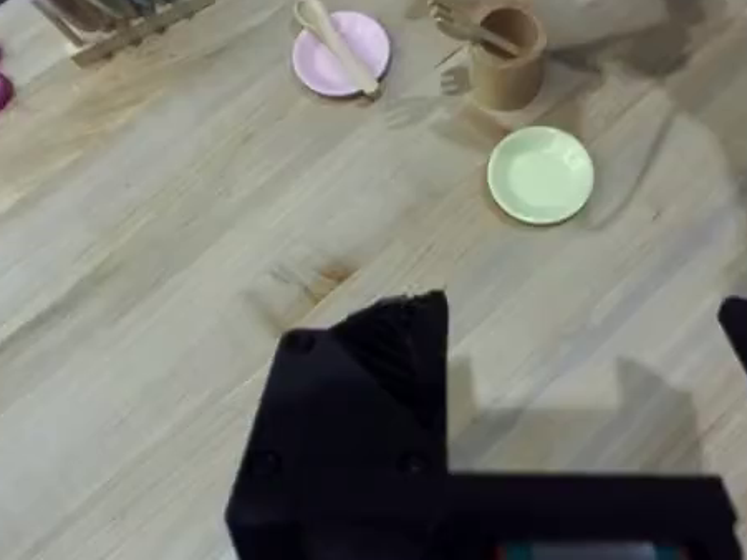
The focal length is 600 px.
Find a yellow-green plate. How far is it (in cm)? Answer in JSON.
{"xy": [540, 168], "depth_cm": 46.1}
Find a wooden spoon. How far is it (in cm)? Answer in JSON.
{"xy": [312, 14], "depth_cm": 50.1}
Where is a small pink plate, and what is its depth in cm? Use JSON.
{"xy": [315, 63], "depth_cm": 49.5}
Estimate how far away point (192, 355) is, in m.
0.44
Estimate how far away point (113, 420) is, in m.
0.42
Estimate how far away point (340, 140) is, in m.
0.48
